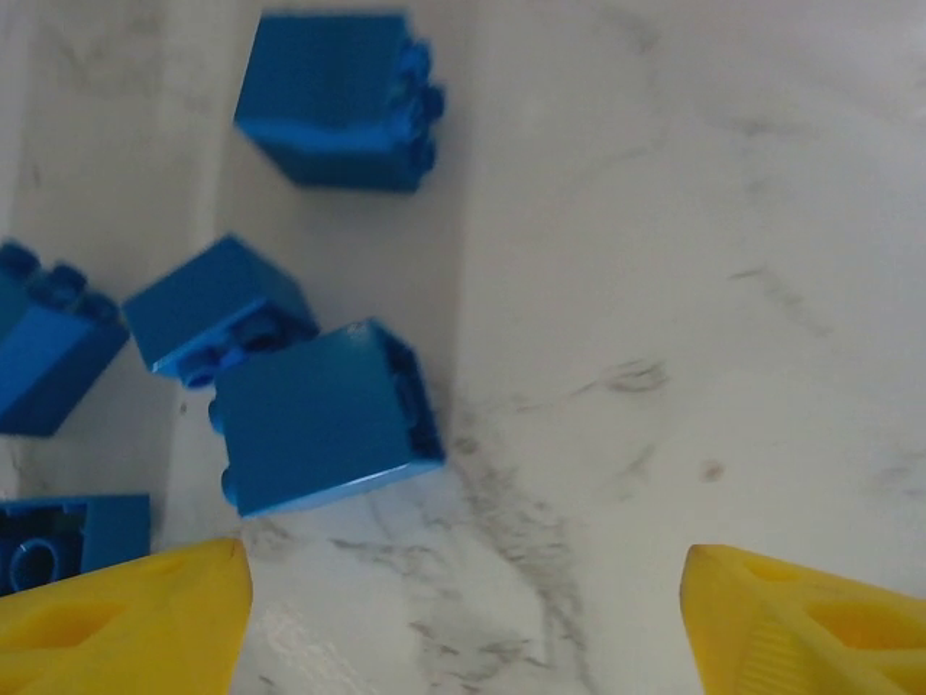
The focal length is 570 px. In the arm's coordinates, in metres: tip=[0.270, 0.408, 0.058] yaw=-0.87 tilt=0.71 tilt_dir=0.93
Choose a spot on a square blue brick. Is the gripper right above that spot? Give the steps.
Square blue brick: pixel (326, 417)
Spot straight below the gripper: (501, 550)
Offset right in the image: about -0.031 m
Offset up in the image: about 0.027 m
Image right, in the arm's axes = (cos(yaw), sin(yaw)) = (cos(-0.87), sin(-0.87)) = (0.645, -0.764)
Image up, in the arm's axes = (-sin(yaw), cos(yaw)) = (0.764, 0.645)
Move = offset right * image right + offset up * image up = -0.031 * (0.645, -0.764) + 0.027 * (0.764, 0.645) = (0.001, 0.041) m
Target = tip + move = (0.270, 0.408) + (0.001, 0.041) = (0.271, 0.449) m
Distance to move = sqrt(0.001^2 + 0.041^2) = 0.041 m
Lined up (within 0.02 m)? 0.041 >= 0.02, so no
